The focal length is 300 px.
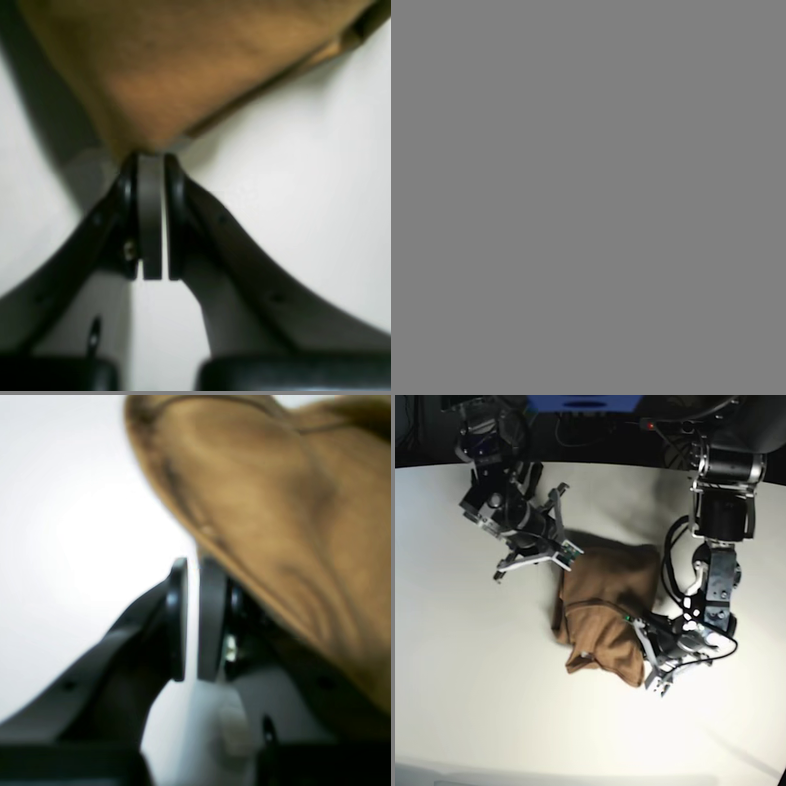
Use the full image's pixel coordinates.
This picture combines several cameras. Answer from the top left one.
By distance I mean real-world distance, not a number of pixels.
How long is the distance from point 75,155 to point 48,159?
1.3cm

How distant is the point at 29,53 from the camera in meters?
0.13

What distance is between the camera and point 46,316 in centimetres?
5.0

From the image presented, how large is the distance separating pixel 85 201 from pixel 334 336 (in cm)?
12.2

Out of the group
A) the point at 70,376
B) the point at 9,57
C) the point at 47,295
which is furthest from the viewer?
the point at 9,57

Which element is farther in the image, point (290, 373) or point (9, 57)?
point (9, 57)

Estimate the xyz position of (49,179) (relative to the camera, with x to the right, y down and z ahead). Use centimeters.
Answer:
(-7.1, -0.8, 13.7)

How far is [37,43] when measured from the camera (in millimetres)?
129

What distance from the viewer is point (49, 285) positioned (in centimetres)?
5.8

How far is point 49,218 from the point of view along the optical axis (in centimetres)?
13.8

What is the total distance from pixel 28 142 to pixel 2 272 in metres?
0.06

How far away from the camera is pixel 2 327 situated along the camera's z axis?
0.05 m

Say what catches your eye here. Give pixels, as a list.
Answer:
- T-shirt (176, 64)

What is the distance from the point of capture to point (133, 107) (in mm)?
117

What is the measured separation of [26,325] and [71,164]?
10.5 centimetres

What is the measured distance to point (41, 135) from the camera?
13.3 centimetres

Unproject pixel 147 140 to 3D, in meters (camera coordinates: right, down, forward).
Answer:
(-0.020, -0.023, 0.120)

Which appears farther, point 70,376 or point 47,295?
point 47,295
